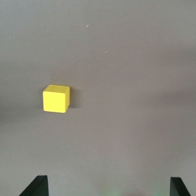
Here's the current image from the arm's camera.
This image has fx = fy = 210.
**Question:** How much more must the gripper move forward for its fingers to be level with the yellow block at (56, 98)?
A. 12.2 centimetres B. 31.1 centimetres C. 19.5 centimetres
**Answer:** B

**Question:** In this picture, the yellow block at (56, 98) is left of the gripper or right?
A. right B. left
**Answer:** B

